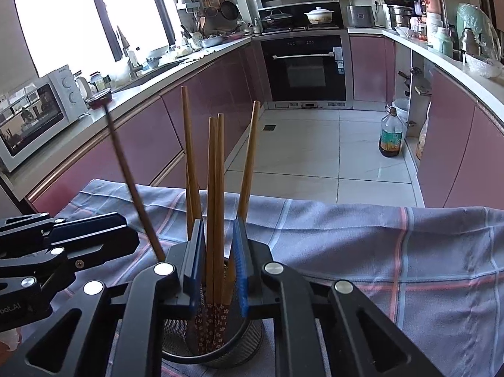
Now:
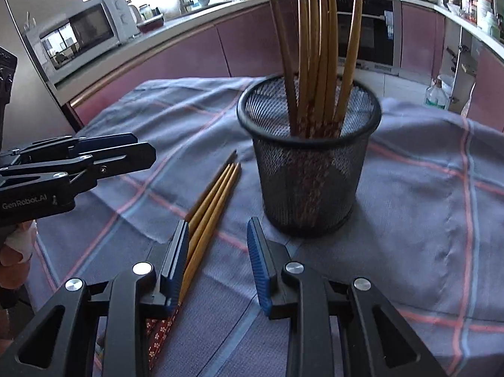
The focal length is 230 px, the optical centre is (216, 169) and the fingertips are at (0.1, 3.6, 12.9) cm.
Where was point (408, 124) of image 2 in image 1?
[332, 244]
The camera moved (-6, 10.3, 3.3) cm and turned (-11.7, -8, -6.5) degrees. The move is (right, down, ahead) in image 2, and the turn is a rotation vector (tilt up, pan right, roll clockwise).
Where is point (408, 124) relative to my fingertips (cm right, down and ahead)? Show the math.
Match in image 1: (332, 244)
Lens distortion: too large to triangulate
Depth ≈ 18.2 cm
Right of the camera ≈ 21.0 cm
Down from the camera ≈ -4.9 cm
From the fingertips = (right, down, depth) - fingertips = (21.0, -4.9, 18.2) - (0.1, 3.6, 12.9) = (20.9, -8.5, 5.3) cm
Between the fingers? no
